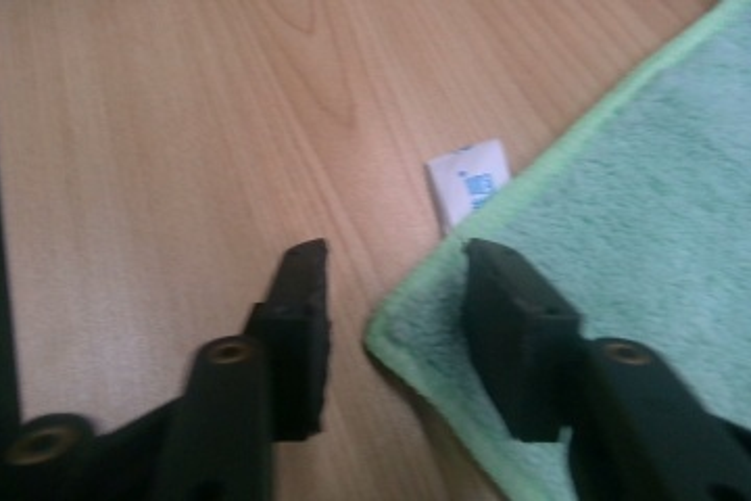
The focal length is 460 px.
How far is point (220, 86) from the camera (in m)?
0.141
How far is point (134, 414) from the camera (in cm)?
10.4
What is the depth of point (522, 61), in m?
0.144
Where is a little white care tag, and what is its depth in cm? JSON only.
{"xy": [470, 172], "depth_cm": 12.8}
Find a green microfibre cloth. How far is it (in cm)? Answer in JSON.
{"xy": [649, 213], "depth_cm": 12.3}
